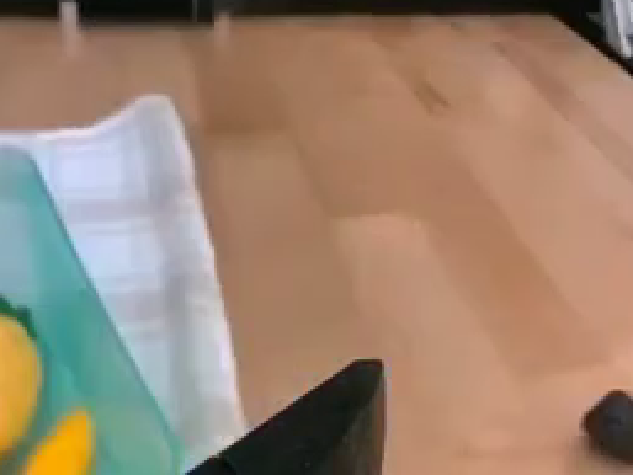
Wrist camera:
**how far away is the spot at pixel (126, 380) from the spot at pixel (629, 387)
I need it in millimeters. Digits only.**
196

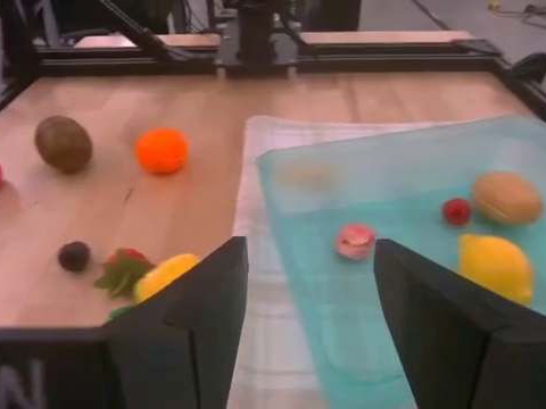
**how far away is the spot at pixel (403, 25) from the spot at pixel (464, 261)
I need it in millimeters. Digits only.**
3132

